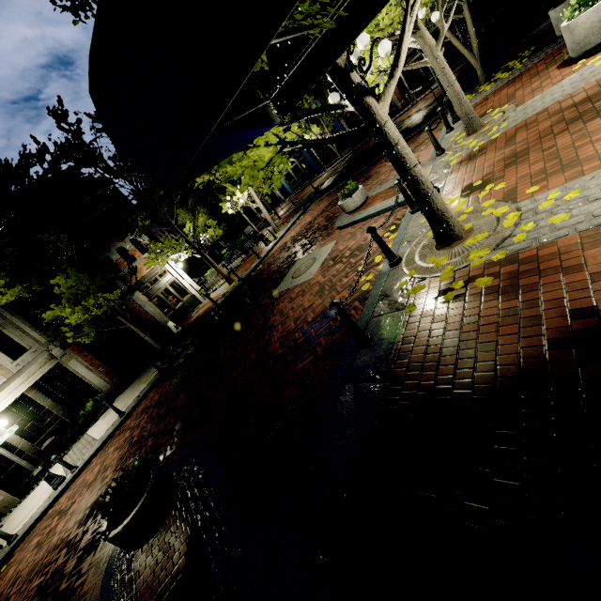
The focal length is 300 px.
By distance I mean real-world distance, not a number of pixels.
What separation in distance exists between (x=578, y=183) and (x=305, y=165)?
116ft

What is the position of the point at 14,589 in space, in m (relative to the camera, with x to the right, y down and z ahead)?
(-6.24, 6.31, 6.56)

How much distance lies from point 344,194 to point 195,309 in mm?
12420

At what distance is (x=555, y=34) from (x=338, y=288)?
12.6 metres

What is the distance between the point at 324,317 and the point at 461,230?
2962mm

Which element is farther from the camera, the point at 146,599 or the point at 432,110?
the point at 432,110

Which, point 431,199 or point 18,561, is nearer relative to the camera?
point 431,199

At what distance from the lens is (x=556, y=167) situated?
15.0ft

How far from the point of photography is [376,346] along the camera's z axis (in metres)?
4.21

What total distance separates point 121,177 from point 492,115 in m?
14.9

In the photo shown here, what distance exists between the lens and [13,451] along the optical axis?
1199 cm

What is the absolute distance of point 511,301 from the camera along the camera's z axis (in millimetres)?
3268

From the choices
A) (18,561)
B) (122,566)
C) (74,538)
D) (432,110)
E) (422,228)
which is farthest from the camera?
(432,110)

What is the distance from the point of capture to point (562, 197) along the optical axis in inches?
154

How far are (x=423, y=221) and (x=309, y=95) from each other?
91.2 feet

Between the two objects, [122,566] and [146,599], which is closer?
[146,599]

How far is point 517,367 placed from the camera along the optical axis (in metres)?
2.69

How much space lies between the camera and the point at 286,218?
75.6ft

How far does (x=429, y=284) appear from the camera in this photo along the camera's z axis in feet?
14.8

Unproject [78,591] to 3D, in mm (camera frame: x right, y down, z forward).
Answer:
(-3614, 4730, 4891)

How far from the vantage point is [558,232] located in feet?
11.6

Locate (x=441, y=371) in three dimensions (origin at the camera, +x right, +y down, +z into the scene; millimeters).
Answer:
(1503, 754, 3195)

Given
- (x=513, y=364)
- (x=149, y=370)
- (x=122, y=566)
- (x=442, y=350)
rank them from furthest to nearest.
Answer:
(x=149, y=370) > (x=122, y=566) > (x=442, y=350) > (x=513, y=364)
